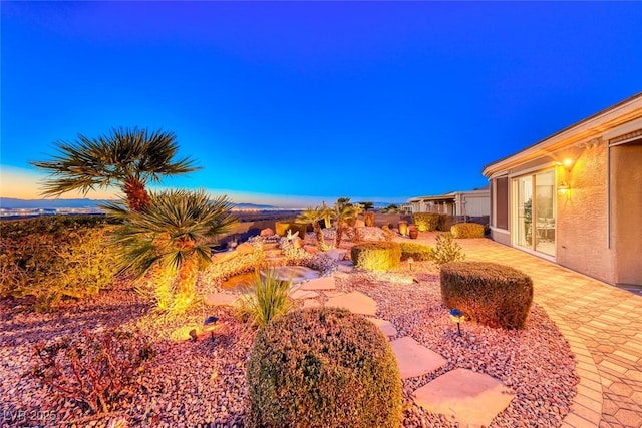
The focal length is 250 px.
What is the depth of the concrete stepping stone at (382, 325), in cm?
315.1
